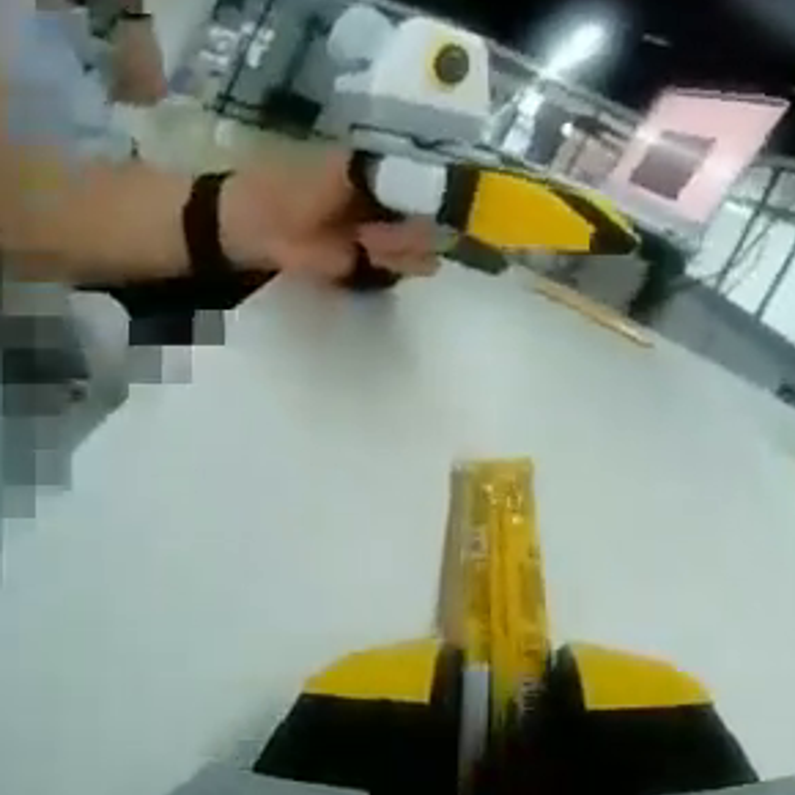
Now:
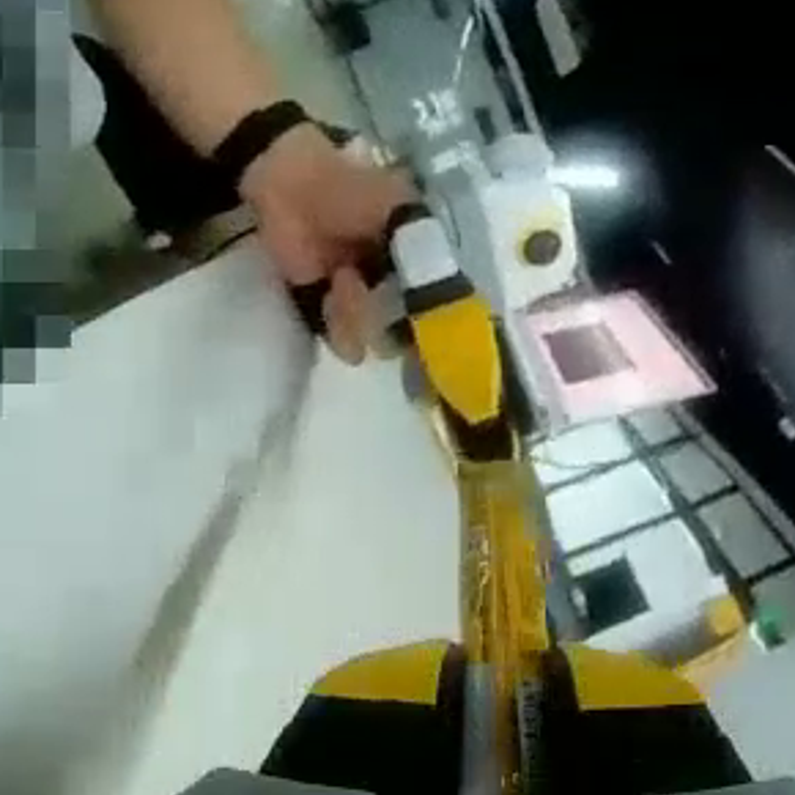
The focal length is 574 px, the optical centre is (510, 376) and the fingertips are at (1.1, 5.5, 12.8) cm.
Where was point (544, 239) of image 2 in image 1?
[447, 57]
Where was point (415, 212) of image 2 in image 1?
[367, 159]
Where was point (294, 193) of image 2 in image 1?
[264, 223]
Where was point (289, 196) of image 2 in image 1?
[263, 229]
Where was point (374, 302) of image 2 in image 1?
[417, 232]
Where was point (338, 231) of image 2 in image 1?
[323, 216]
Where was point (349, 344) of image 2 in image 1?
[424, 264]
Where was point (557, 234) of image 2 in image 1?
[457, 45]
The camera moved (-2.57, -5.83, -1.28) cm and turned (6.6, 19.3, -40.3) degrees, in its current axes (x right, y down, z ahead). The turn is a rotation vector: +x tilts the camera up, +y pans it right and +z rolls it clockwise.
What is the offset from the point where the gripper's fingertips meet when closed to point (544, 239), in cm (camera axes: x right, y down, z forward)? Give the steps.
Same point in image 1: (447, 57)
Lens distortion: too large to triangulate
Depth by eye ~ 26.5 cm
Right of the camera ~ 1.6 cm
Down from the camera ~ -6.5 cm
From the fingertips = (right, down, depth) - fingertips = (1.6, -6.5, 26.5) - (1.1, 5.5, 12.8) = (0.5, -12.0, 13.7) cm
Between the fingers? no
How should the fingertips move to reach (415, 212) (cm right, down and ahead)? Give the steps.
Same point in image 1: (367, 159)
Lens distortion: too large to triangulate
Depth by eye ~ 27.0 cm
Right of the camera ~ -4.6 cm
Down from the camera ~ -8.0 cm
From the fingertips = (right, down, depth) - fingertips = (-4.6, -8.0, 27.0) - (1.1, 5.5, 12.8) = (-5.7, -13.5, 14.2) cm
Between the fingers? no
